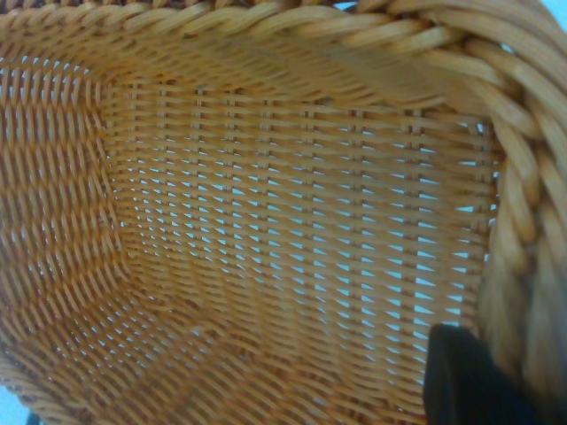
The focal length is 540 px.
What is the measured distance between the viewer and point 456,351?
0.107m

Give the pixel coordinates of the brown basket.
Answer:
(266,240)

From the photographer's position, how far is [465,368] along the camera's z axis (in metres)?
0.100

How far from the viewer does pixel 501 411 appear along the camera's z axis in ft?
0.282
